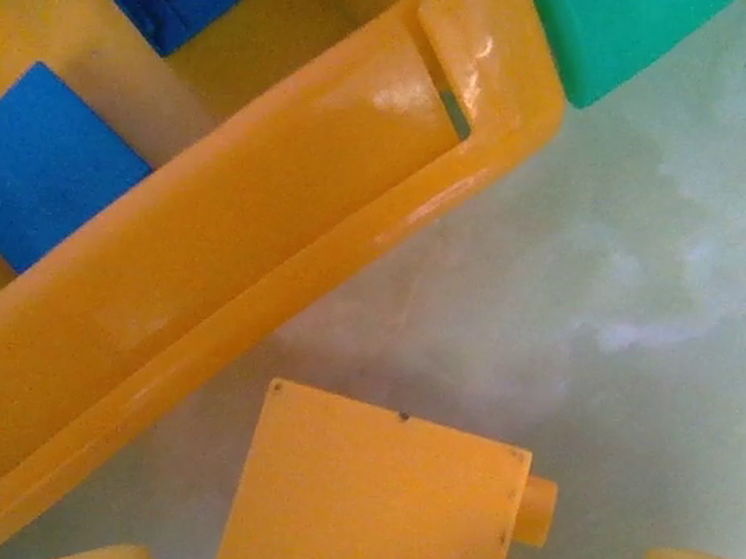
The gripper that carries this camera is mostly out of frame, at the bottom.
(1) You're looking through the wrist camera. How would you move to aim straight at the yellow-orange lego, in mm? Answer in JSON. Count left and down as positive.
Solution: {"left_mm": 2, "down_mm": -9}
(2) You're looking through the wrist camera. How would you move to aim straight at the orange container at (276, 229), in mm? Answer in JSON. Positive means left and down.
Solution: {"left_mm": 17, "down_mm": -43}
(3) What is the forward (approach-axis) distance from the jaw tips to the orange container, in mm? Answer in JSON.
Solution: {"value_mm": 16}
